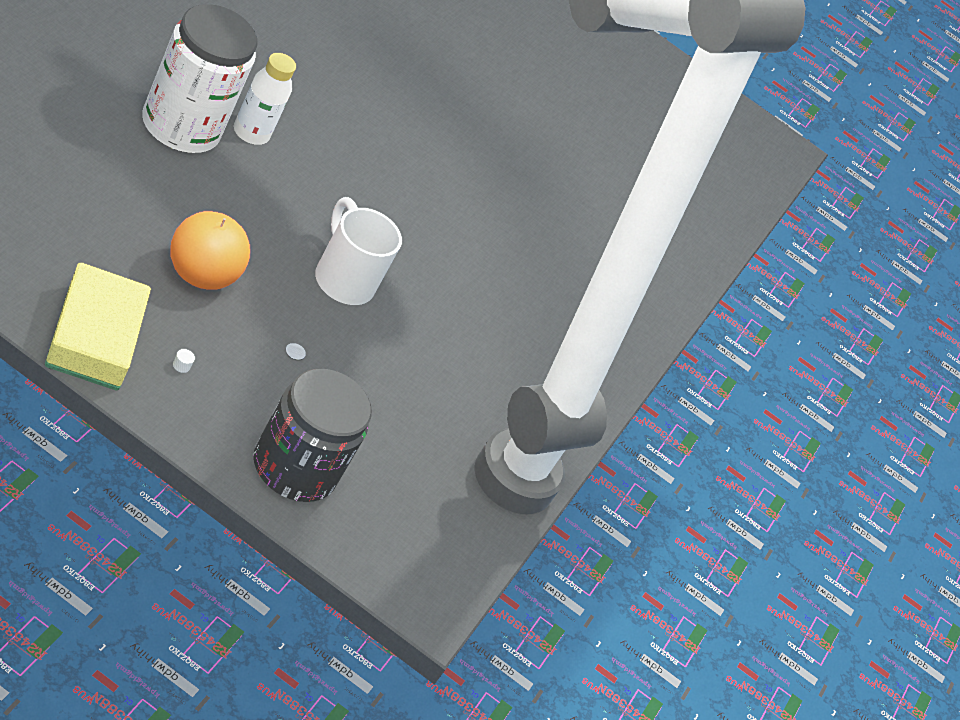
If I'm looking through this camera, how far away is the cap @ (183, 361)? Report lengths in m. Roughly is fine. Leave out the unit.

2.0

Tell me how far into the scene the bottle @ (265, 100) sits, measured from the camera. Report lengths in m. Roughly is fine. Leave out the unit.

2.2

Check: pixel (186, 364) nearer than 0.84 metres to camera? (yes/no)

no

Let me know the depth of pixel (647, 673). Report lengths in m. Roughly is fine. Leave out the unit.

3.2

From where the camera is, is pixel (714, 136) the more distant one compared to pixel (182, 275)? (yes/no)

no

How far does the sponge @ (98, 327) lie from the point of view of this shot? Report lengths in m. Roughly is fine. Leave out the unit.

1.9

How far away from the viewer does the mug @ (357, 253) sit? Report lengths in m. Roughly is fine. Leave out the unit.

2.1

